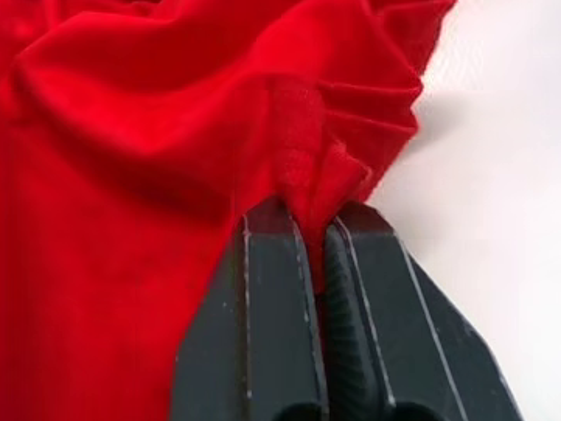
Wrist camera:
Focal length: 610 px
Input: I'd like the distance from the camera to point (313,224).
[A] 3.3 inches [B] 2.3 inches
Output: A
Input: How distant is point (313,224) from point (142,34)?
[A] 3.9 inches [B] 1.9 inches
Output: A
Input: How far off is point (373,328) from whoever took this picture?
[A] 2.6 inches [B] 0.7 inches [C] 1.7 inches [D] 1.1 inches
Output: A
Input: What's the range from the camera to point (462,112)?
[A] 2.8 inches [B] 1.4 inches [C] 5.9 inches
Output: C
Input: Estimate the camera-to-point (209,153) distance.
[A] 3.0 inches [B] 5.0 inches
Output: B
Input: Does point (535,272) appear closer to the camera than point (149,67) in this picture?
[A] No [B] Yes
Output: B
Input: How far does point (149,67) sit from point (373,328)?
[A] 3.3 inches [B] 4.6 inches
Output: B
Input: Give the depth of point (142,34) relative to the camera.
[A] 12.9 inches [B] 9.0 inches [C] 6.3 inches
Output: C
